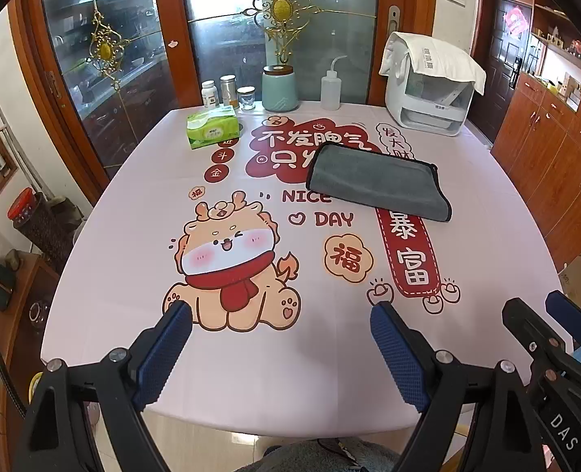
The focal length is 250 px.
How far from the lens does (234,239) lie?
1.375 ft

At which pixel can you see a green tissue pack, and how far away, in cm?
(212,126), 56.1 cm

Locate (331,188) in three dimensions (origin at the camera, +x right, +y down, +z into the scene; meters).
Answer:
(0.079, -0.089, 0.467)

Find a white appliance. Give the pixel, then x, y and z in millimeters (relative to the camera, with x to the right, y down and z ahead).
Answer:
[431, 87], at (418, -432, 553)

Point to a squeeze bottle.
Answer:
[331, 91]

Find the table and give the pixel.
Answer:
(158,189)

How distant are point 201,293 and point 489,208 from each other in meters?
0.654

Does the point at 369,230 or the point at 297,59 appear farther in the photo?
the point at 297,59

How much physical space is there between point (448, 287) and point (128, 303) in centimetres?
53.5

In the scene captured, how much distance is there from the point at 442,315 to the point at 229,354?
32.5 cm

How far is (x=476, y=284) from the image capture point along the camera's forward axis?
35.8cm

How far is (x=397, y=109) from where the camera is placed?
2.094 feet

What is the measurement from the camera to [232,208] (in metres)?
0.462

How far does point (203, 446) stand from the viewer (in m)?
0.720

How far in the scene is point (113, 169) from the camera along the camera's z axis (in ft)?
3.507

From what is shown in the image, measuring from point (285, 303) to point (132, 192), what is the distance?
0.446 meters

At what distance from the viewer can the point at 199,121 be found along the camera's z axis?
0.559 m

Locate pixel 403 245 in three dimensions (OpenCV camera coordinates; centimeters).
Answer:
(20.0, 1.7, 40.9)

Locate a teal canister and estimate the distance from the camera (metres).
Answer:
(279, 88), 0.643 metres

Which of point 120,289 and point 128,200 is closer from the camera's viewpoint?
point 120,289

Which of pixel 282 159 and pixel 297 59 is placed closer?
pixel 282 159

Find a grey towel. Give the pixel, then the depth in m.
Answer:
[378, 181], 0.489 m

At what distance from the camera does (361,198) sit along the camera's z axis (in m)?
0.460
